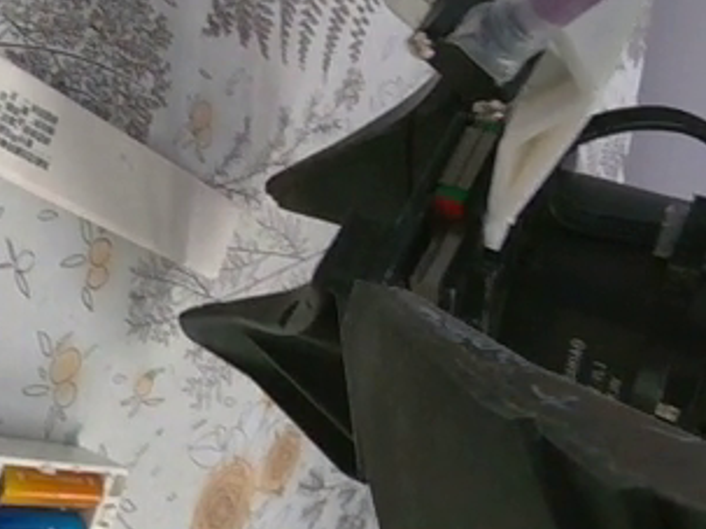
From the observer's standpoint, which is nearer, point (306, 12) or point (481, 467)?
point (481, 467)

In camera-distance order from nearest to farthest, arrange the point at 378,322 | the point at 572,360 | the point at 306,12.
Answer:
the point at 378,322
the point at 572,360
the point at 306,12

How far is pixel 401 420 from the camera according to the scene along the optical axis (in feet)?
0.425

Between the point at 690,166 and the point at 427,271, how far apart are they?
0.601 metres

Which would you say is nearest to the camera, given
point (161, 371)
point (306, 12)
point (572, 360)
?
point (572, 360)

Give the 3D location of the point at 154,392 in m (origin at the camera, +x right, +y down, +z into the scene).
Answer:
(-0.069, 0.045, 0.346)

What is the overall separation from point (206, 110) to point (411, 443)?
0.745 feet

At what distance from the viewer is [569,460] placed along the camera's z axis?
9.0cm

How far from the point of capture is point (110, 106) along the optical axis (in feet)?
0.957

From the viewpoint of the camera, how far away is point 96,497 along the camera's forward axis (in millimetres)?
296

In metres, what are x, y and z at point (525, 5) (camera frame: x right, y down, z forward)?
(0.032, -0.050, 0.200)

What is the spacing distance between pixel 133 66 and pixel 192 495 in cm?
17.2

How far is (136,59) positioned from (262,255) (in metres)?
0.112

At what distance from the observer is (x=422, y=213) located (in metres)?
0.239

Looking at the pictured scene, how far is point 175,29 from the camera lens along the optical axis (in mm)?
310

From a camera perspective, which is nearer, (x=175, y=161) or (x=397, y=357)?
(x=397, y=357)

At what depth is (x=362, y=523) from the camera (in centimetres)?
53.2

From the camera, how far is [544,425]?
0.098m

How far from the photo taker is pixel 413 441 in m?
0.126

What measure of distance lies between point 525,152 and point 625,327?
5.0cm

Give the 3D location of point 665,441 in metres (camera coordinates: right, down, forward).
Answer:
(0.027, 0.015, 0.099)
